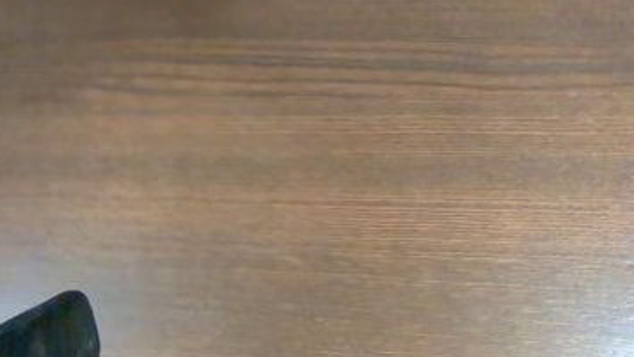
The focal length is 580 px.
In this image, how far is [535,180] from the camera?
33.7cm

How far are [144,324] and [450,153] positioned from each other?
22.2 centimetres

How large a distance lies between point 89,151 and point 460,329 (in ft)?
0.876

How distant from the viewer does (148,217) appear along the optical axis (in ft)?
1.288

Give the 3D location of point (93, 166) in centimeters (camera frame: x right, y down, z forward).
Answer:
(-14.7, -0.9, 40.3)

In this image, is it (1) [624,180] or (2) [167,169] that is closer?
(1) [624,180]

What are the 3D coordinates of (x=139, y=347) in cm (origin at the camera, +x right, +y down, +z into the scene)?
(-11.1, 10.6, 39.0)

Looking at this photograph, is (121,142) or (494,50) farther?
(121,142)

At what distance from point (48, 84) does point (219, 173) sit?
0.139m

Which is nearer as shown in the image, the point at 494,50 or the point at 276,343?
the point at 494,50

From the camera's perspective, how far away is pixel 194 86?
0.389 m

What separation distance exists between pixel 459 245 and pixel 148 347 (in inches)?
8.14

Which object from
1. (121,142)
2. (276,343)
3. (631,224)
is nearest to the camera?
(631,224)

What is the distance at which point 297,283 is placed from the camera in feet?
1.209

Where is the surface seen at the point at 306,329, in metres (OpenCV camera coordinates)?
(-0.005, 0.092, 0.366)

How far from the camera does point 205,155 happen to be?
385mm

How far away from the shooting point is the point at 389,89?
35.9cm

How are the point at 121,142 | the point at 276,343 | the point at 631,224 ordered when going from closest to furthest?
the point at 631,224 → the point at 276,343 → the point at 121,142

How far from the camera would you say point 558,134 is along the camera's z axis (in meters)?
0.335

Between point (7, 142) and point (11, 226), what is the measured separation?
0.187 ft

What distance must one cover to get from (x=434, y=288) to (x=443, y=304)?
11 mm

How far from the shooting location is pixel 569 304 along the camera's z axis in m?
0.331

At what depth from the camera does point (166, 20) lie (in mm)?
395
